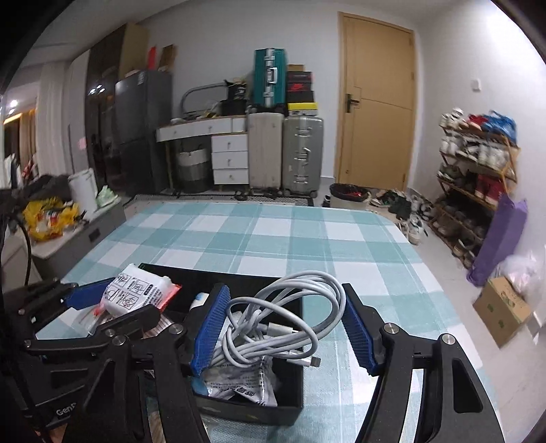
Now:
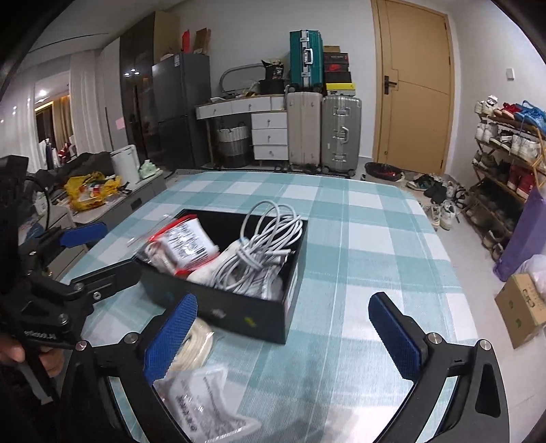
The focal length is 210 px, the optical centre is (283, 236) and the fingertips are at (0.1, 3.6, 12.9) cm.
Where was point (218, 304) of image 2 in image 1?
[210, 405]
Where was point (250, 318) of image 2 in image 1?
[253, 417]
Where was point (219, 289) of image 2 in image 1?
[214, 398]
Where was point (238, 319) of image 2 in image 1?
[236, 414]
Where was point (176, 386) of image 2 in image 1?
out of view
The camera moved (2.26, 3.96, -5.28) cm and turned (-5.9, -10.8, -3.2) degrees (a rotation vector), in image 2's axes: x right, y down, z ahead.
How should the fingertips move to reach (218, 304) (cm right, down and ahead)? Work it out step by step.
Match in image 1: (210, 405)
Lens distortion: too large to triangulate
Depth by eye ≈ 17.3 cm
Right of the camera ≈ -5.8 cm
Down from the camera ≈ 6.1 cm
From the fingertips = (right, down, depth) - fingertips = (-5.8, 6.1, 17.3) - (0.1, 3.6, 12.9) = (-5.9, 2.5, 4.4) cm
Between the fingers? no
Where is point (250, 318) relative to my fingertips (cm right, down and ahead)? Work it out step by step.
Match in image 1: (253, 417)
Lens distortion: too large to triangulate
Depth by eye ≈ 17.1 cm
Right of the camera ≈ -2.8 cm
Down from the camera ≈ 7.1 cm
From the fingertips = (right, down, depth) - fingertips = (-2.8, 7.1, 17.1) - (0.1, 3.6, 12.9) = (-2.9, 3.5, 4.2) cm
Between the fingers? no
